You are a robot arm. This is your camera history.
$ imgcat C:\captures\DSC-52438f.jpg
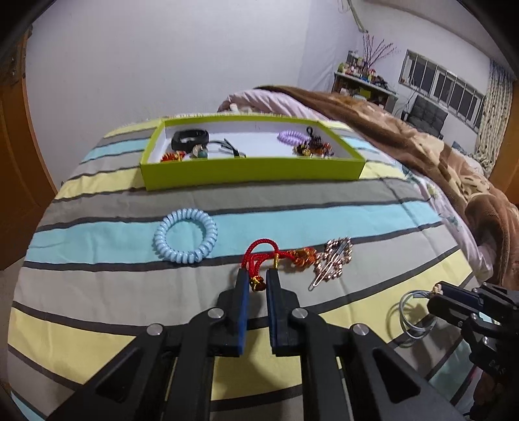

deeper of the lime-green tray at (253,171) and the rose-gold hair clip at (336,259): The lime-green tray.
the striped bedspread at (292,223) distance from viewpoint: 7.2 inches.
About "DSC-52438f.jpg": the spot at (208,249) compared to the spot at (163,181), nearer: The spot at (208,249).
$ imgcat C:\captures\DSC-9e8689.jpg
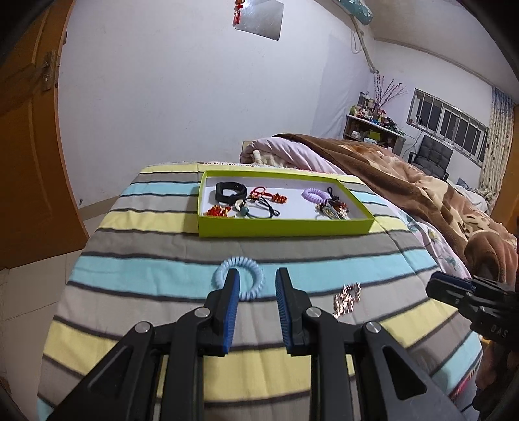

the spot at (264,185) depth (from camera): 15.2 inches.
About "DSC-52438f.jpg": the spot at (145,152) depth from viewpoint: 7.4 inches.
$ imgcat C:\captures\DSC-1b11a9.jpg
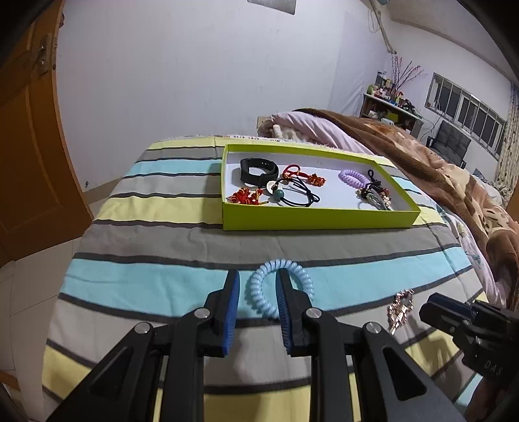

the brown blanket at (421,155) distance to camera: 30.0 inches.
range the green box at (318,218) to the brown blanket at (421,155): 42.4 inches.
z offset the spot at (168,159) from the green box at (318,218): 3.9 inches.
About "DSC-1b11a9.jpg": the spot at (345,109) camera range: 67.8 inches.
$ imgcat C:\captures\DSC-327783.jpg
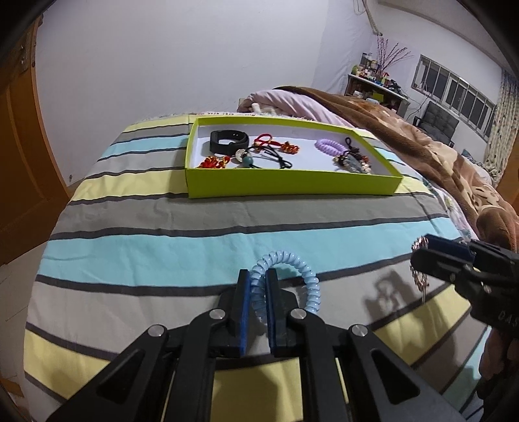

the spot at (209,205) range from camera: 7.1 inches.
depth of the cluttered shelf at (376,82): 61.0 inches.
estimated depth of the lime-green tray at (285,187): 7.6 inches.
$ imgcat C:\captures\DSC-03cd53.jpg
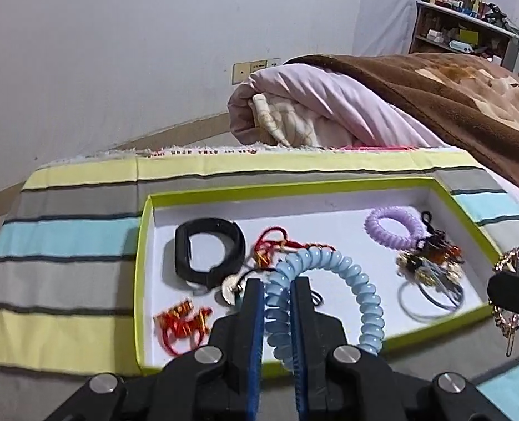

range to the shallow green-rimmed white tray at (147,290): 8.7 inches.
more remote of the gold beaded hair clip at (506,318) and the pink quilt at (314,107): The pink quilt.
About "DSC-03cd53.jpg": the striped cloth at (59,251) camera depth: 9.9 inches.
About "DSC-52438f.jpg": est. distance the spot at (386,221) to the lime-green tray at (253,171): 6.5 inches.
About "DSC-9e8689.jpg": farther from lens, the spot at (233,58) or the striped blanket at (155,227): The spot at (233,58).
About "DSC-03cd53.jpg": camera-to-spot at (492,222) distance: 12.3 inches.
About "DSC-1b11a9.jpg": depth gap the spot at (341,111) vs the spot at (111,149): 33.8 inches.
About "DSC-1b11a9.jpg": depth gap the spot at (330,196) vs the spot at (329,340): 7.9 inches.
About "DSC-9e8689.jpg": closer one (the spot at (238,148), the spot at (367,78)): The spot at (238,148).
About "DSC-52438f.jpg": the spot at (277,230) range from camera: 6.9 inches.
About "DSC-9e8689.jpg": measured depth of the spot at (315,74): 55.3 inches.
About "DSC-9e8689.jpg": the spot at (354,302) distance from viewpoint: 7.8 inches.
